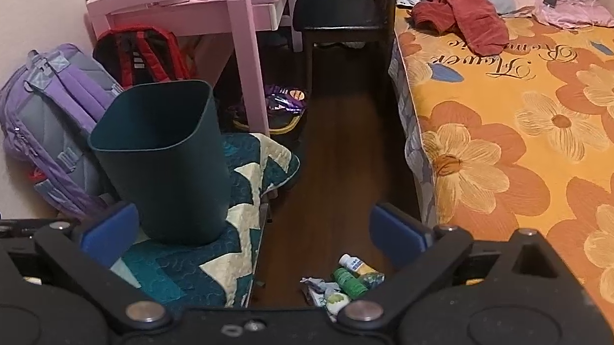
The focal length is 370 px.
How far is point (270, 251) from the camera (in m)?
1.150
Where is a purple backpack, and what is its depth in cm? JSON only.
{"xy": [55, 97], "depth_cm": 72.2}
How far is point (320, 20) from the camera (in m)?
1.509
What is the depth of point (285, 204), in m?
1.298
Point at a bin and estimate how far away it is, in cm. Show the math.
Pixel: (154, 122)
Endpoints: (144, 84), (175, 243)
Apparent size = √((175 − 144)² + (243 − 84)²) = 162 px
Physical size ≈ 35.0 cm
Distance = focal length × physical size / apparent size = 370 × 35.0 / 162 = 79.9 cm
